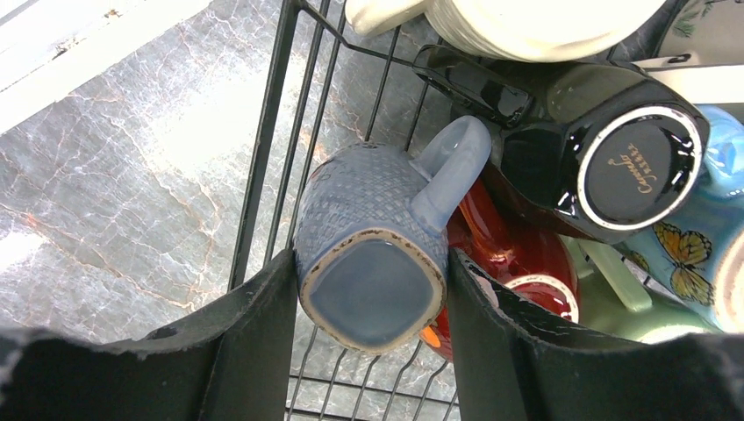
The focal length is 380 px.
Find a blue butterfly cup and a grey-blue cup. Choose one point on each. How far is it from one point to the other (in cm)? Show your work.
Blue butterfly cup: at (688, 250), depth ≈ 17.6 cm
Grey-blue cup: at (381, 199), depth ≈ 12.5 cm
Difference across the image ≈ 14.6 cm
Depth difference = 17.6 − 12.5 = 5.1 cm
Straight-line distance = √(difference across the image² + depth difference²) = √(14.6² + 5.1²) = 15.5 cm
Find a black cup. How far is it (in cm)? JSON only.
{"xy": [600, 133], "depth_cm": 13.1}
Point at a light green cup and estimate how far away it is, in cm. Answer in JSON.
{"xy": [626, 310], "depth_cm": 20.8}
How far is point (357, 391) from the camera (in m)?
0.33
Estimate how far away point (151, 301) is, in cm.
29.6
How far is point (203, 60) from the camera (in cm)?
23.9
